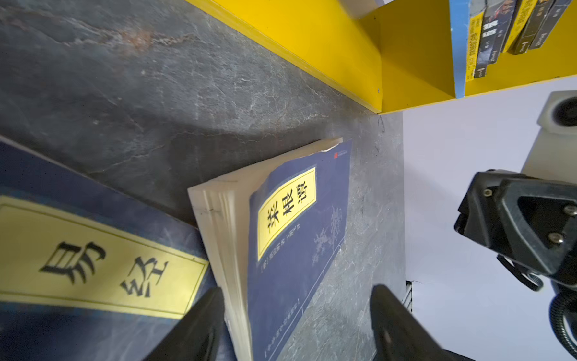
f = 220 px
The range from the camera to the surface at <506, 80> is 12.9 in.
Comparing the surface at <387, 360> and the surface at <112, 255>, the smaller distance from the camera belongs to the surface at <387, 360>.
The surface at <67, 35> is at a depth of 3.8 in.
The distance separating the surface at <387, 360> and the surface at <67, 35> is roughly 7.1 in.
The additional distance from the camera to the surface at <383, 135>, beyond the surface at <362, 212>, is 4.5 in.
